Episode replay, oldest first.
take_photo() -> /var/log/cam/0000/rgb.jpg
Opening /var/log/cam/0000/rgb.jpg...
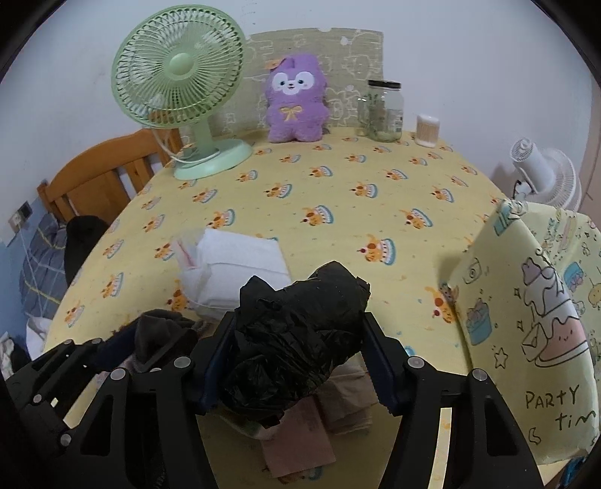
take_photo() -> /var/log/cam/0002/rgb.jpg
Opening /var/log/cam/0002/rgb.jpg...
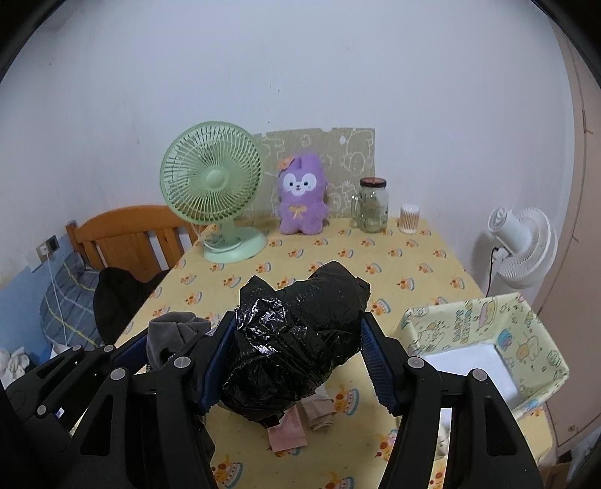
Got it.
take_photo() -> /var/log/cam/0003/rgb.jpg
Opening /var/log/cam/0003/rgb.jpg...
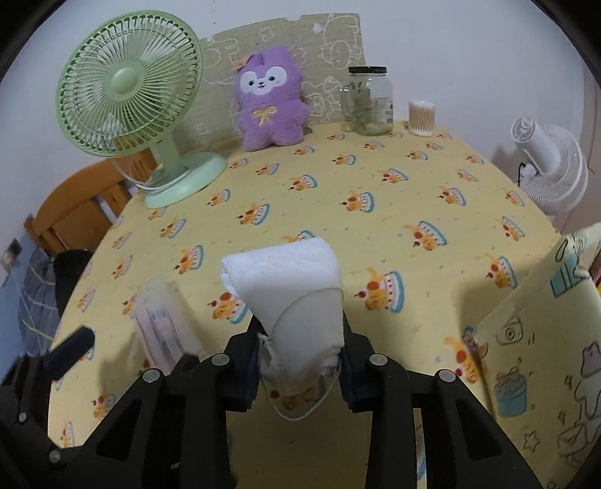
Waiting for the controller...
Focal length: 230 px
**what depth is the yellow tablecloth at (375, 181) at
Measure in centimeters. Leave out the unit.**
26.5

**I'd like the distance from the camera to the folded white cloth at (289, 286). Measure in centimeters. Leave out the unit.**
9.5

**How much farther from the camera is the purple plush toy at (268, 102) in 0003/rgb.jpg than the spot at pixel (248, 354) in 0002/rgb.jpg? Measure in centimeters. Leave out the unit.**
25.2

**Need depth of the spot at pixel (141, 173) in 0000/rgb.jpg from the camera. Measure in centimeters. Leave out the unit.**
58.2

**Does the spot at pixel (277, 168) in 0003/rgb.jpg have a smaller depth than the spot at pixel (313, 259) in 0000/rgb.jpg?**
no

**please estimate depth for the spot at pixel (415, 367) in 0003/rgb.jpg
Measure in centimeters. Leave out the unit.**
11.9

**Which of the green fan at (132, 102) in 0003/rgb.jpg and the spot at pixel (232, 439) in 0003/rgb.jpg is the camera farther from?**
green fan at (132, 102) in 0003/rgb.jpg

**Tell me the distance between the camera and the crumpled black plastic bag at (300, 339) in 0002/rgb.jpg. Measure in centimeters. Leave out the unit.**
9.7

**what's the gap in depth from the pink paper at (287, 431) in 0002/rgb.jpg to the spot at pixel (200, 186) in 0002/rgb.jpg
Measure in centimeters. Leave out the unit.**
19.6

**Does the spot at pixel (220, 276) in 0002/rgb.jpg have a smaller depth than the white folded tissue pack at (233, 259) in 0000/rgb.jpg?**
no

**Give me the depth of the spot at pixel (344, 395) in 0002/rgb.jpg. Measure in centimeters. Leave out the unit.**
24.4

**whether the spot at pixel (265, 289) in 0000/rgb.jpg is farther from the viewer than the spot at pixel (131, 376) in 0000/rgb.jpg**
yes

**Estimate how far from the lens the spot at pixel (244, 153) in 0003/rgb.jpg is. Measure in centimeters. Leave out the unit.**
41.3

